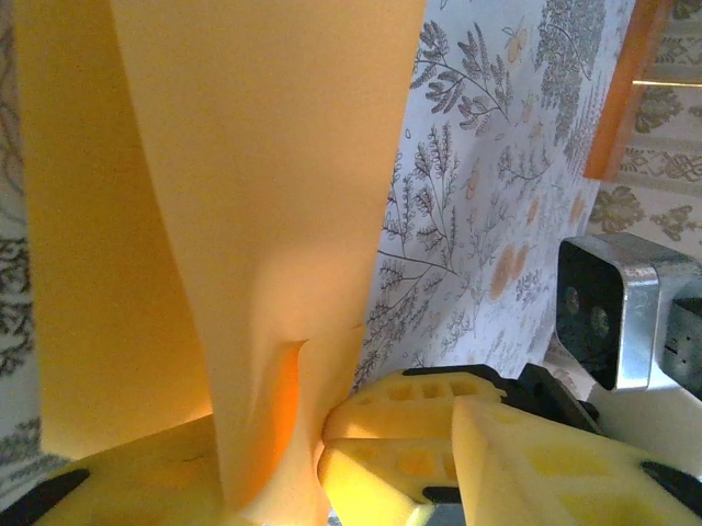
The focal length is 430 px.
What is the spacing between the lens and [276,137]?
9.4 centimetres

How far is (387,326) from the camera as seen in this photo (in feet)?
0.555

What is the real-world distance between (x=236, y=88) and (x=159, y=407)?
6.7 cm

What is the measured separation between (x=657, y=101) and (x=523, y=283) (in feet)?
1.325

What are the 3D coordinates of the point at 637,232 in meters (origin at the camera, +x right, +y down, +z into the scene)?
(0.388, -0.042, 0.580)

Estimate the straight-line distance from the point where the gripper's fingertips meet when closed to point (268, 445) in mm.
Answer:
21

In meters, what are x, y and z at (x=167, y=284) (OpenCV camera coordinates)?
(-0.036, 0.004, 0.082)

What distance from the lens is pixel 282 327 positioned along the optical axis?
0.375ft

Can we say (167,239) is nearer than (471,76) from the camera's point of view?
Yes

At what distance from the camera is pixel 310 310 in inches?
4.88

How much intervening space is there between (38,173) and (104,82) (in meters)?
0.017

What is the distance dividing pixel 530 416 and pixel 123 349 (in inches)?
3.03

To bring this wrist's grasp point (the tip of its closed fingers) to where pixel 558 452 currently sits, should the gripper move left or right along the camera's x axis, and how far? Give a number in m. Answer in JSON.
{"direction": "right", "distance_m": 0.032}

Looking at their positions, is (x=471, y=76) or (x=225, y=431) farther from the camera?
(x=471, y=76)

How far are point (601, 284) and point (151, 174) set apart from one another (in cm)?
12.5

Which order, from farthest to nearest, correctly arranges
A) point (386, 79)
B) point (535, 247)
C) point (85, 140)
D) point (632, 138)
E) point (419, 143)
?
point (632, 138) > point (535, 247) > point (419, 143) > point (386, 79) > point (85, 140)

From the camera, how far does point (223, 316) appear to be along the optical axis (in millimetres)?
94

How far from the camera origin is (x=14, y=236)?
62 millimetres

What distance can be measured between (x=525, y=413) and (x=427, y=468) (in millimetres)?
55

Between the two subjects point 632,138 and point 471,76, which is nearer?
point 471,76

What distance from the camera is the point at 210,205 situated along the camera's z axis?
0.277 feet

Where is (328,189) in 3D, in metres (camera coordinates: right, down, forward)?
(-0.007, -0.020, 0.113)

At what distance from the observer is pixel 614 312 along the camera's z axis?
12.4cm

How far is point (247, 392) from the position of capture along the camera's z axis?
100 mm

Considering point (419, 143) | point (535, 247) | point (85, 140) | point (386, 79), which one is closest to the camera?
point (85, 140)

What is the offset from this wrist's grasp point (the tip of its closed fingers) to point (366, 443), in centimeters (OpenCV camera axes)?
(0.2, 2.2, 3.9)

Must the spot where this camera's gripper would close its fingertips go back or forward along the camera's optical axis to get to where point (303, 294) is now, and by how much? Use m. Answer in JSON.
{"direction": "forward", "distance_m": 0.025}
